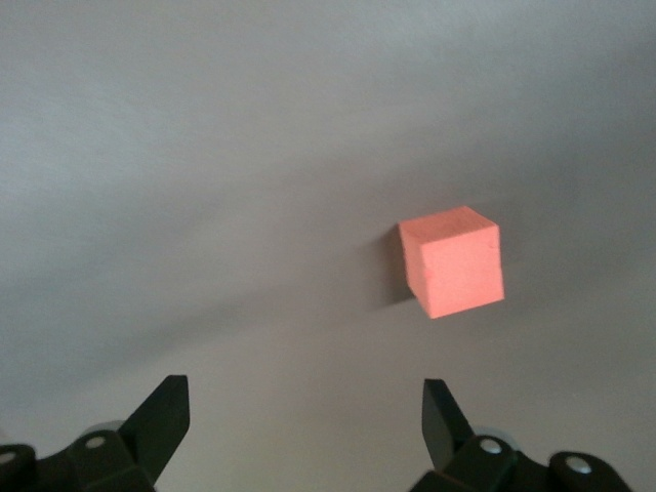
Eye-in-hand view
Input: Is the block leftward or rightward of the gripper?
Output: Right.
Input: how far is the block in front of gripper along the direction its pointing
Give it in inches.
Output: 4.9in.
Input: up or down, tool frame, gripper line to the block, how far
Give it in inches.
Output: Up 2.1in.
